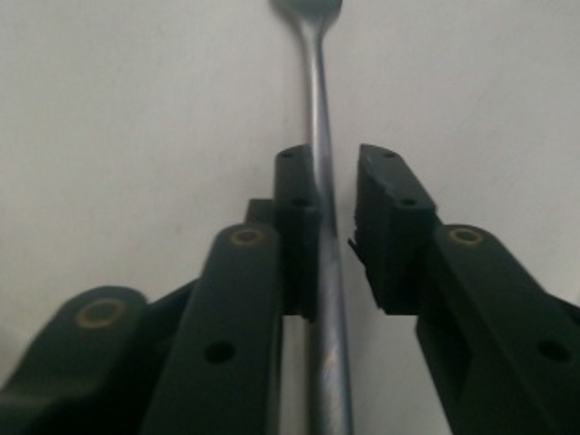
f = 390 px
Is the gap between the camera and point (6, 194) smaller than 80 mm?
no
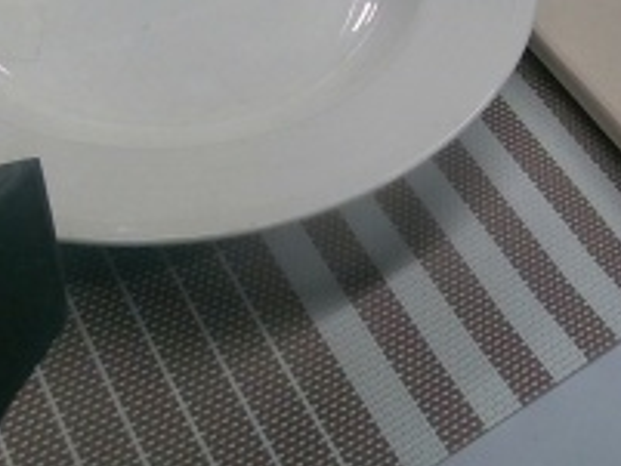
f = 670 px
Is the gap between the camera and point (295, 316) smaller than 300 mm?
yes
